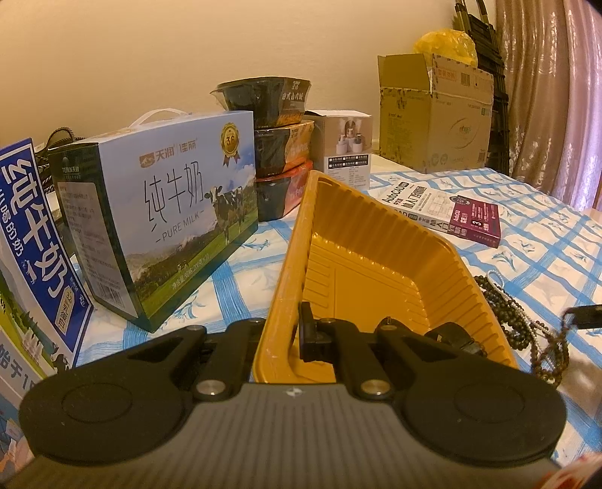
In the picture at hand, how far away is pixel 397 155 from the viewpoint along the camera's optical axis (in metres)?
0.952

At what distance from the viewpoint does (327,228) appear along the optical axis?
1.078ft

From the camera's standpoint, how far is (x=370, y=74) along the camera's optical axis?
1144mm

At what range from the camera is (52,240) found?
8.85 inches

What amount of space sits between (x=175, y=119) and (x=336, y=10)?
1168mm

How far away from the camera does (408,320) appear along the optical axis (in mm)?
272

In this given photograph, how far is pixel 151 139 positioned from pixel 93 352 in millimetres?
236

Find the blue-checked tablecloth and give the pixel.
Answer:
(546, 263)

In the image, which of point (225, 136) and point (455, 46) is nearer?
point (225, 136)

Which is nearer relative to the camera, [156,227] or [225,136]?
[156,227]

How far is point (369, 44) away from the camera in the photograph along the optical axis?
3.525ft

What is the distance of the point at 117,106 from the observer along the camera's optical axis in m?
0.841

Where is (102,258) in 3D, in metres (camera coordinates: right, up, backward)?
(-0.199, -0.022, -0.244)

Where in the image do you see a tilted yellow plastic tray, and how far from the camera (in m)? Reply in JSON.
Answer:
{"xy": [361, 241], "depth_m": 0.335}

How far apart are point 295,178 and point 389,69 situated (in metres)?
0.696

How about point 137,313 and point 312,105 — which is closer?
point 137,313

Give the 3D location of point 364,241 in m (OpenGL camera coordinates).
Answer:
(0.088, -0.005, -0.336)

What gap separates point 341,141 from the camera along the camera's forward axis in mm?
582

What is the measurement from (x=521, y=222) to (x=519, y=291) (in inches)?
12.47

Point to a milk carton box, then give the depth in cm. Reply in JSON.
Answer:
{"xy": [158, 211], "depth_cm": 26.1}
